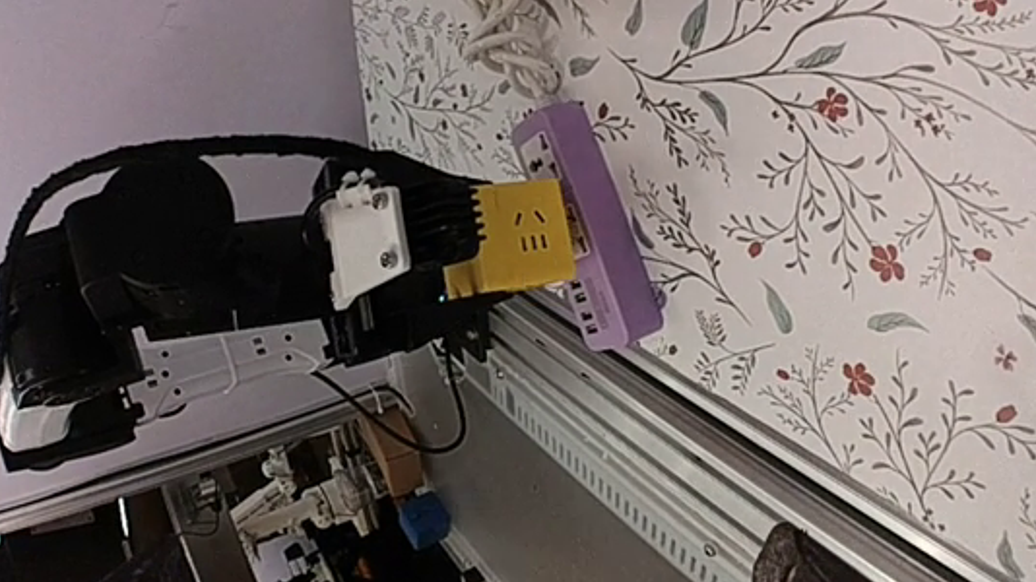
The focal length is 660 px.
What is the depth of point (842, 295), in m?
0.28
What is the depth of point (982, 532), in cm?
22.1
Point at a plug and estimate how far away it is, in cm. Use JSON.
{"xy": [522, 237], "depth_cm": 36.8}
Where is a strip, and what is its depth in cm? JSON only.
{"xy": [596, 241], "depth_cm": 39.9}
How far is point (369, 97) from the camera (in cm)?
75.0
